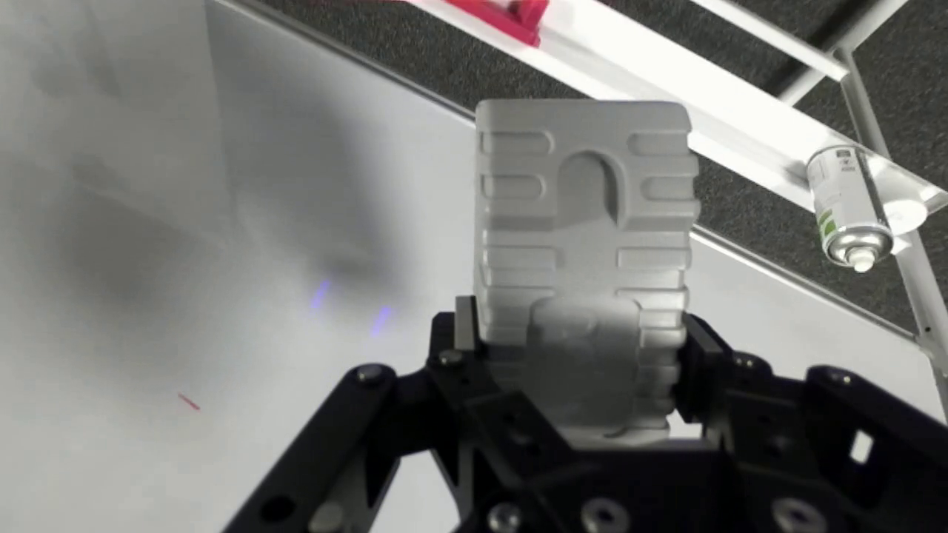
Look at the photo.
Operator: Can you estimate how wide the pale eraser actually is in inches? Answer in JSON.
Robot: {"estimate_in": 2.2}
Operator: how long is the pale eraser
In inches, please. Answer in JSON.
Robot: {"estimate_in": 3.7}
Operator: What depth would a depth sensor at the camera report for the pale eraser in inches? Answer in JSON.
Robot: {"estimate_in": 5.3}
